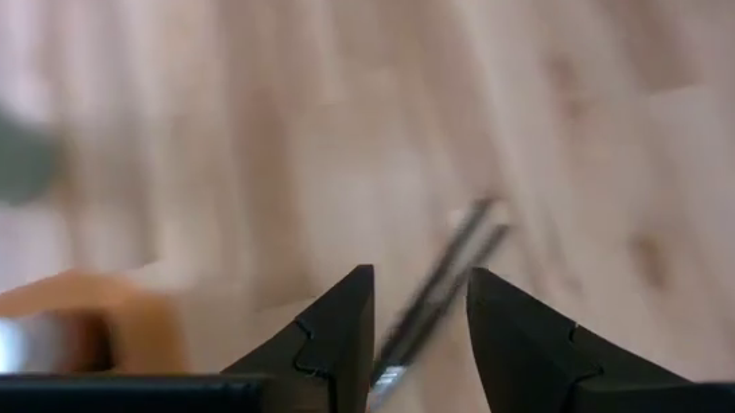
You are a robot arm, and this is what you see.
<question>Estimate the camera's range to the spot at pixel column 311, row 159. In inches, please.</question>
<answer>11.0 inches</answer>
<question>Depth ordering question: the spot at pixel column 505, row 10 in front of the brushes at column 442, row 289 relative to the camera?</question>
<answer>Nope</answer>
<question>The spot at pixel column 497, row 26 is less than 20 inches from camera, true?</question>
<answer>Yep</answer>
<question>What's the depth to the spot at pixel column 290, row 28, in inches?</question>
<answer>11.8 inches</answer>
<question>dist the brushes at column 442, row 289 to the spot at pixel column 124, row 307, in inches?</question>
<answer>6.9 inches</answer>
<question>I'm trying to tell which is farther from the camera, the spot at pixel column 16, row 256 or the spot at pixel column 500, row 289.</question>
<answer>The spot at pixel column 16, row 256</answer>
